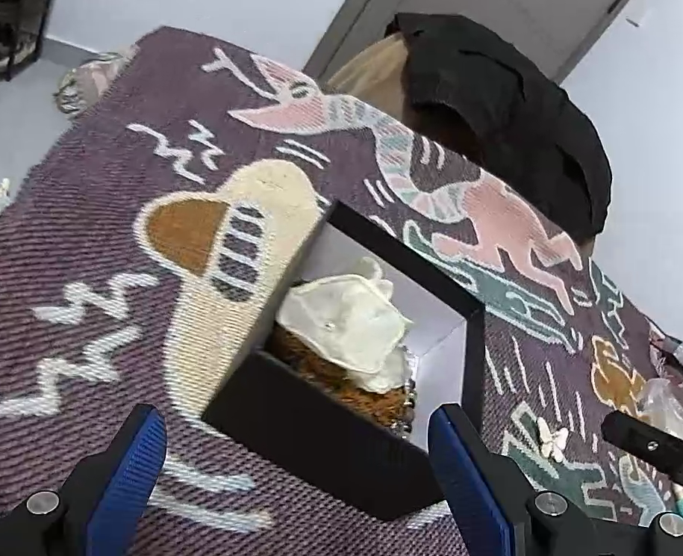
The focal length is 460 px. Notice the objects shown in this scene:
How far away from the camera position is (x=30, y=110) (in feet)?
3.885

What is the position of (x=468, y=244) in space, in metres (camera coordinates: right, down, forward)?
(0.121, -0.031, 0.425)

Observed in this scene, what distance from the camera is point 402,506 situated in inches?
7.12

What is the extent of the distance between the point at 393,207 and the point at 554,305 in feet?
0.723

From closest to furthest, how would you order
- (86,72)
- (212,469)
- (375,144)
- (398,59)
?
(212,469) < (86,72) < (375,144) < (398,59)

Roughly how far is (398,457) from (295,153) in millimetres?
267

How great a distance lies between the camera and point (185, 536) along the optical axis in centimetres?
14.3

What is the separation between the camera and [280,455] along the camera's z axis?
0.179 metres

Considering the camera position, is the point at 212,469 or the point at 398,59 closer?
the point at 212,469

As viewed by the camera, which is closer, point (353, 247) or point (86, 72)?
point (353, 247)

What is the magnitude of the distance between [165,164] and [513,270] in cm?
34.8

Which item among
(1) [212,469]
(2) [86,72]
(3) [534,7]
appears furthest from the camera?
(3) [534,7]

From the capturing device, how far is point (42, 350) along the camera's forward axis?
6.03 inches

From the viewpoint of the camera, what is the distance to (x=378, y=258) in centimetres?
24.6

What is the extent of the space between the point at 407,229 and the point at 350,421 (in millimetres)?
245

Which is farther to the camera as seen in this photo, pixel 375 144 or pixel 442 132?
pixel 442 132

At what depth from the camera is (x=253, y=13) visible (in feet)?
4.557

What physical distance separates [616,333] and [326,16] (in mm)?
1374

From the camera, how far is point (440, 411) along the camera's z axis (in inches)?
4.33

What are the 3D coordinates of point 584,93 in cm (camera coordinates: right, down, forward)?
(92.2, -68.6, 145.3)

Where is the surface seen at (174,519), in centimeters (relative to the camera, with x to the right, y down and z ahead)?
(-6.0, 8.9, 14.5)

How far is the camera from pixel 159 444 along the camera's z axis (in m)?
0.101

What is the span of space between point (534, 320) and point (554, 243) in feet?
0.517
